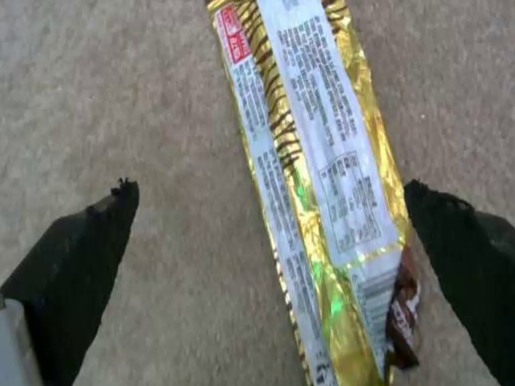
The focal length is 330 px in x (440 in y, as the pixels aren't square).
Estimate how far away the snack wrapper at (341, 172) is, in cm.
16.5
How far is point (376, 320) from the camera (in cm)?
15.2
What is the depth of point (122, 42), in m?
0.212
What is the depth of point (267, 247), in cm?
17.2
